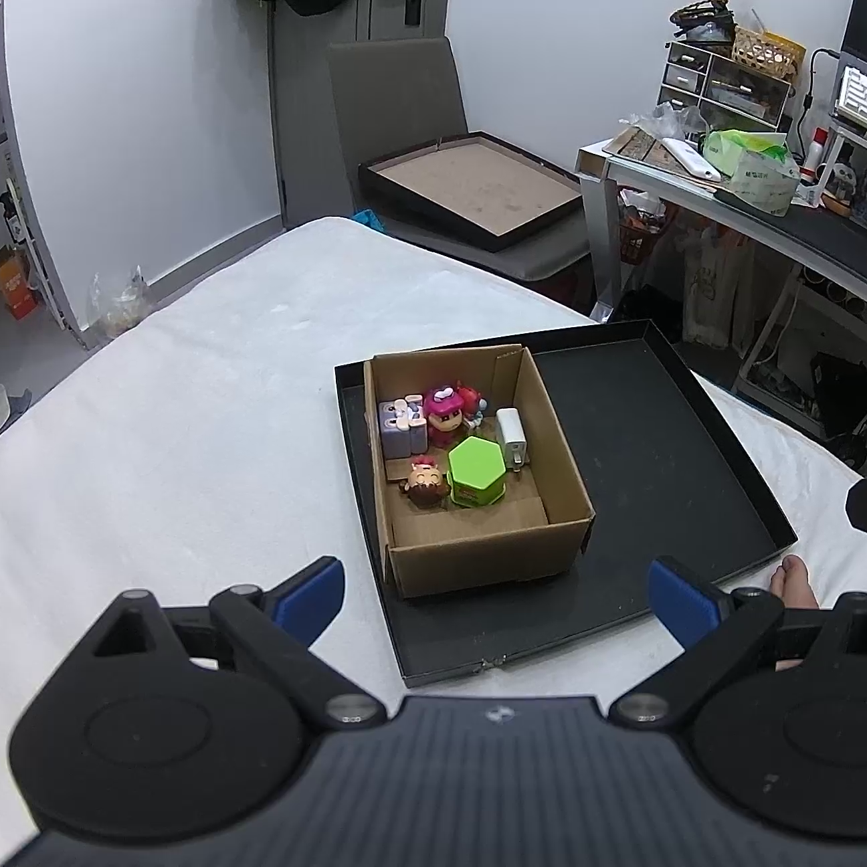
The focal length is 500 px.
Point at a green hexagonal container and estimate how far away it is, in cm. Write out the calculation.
Location: (477, 469)
Endpoints: (476, 437), (476, 507)
Span in the image = 507 - 437 = 70 px
Real span ≈ 6.3 cm
Depth = focal length * real span / span in the image = 500 * 6.3 / 70 = 45.0 cm
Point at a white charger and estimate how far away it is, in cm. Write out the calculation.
Location: (514, 433)
Endpoints: (502, 408), (520, 471)
Span in the image = sqrt((520 - 502)^2 + (471 - 408)^2) = 66 px
Real span ≈ 6.5 cm
Depth = focal length * real span / span in the image = 500 * 6.5 / 66 = 49.2 cm
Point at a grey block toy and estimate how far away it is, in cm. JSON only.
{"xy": [400, 429], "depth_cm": 45.6}
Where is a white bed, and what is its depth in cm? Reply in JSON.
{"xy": [169, 433], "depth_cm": 49.2}
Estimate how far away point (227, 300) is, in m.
0.662
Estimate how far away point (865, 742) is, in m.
0.042
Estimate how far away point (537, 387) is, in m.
0.451
